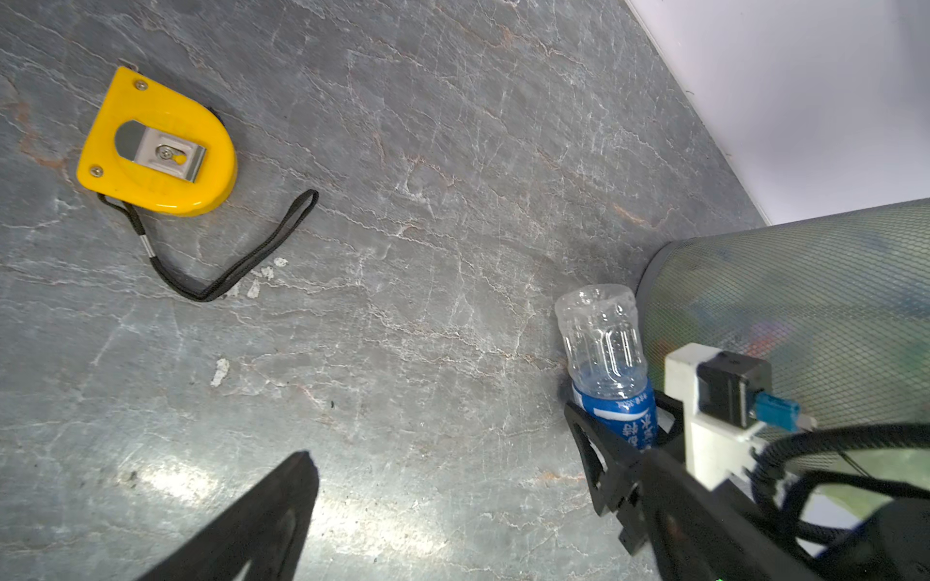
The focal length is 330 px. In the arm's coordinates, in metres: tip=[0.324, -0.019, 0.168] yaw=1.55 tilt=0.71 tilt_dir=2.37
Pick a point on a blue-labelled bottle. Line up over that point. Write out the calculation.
Blue-labelled bottle: at (601, 341)
Where the gripper would land: (358, 369)
Error right in the picture ≈ 0.168 m
Error up in the picture ≈ 0.014 m
Picture right, in the arm's axes = (cos(yaw), sin(yaw)) = (cos(1.55), sin(1.55)) = (0.021, 1.000)
Picture up, in the arm's axes = (-sin(yaw), cos(yaw)) = (-1.000, 0.021)
Move = error right × picture right + error up × picture up = 0.168 × (0.021, 1.000) + 0.014 × (-1.000, 0.021) = (-0.010, 0.168) m
Target = tip + move = (0.324, -0.019) + (-0.010, 0.168) = (0.314, 0.149) m
Length of the move = √((-0.010)² + 0.168²) = 0.168 m
Lined up before the move (within 0.02 m)? 0.168 ≥ 0.02, so no
